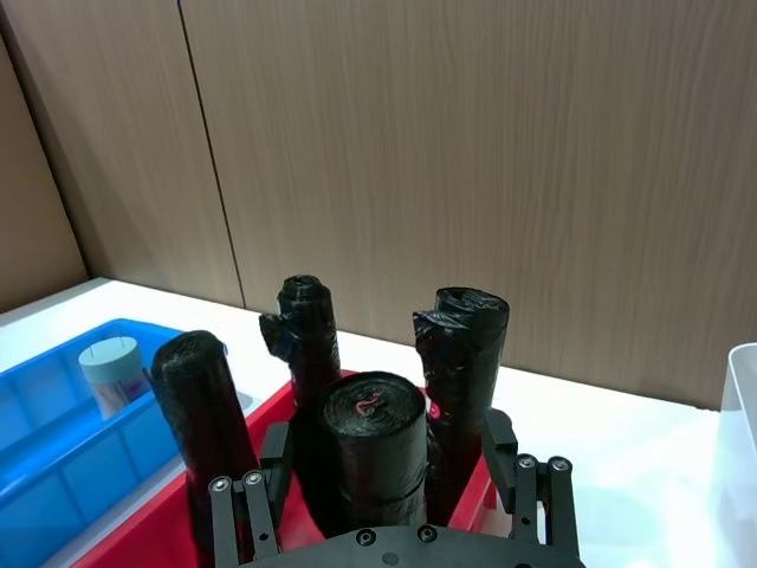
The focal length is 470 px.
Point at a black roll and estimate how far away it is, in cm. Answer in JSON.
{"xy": [371, 414], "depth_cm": 19.2}
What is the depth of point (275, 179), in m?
0.572
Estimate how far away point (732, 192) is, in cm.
34.4
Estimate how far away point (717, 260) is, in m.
0.366
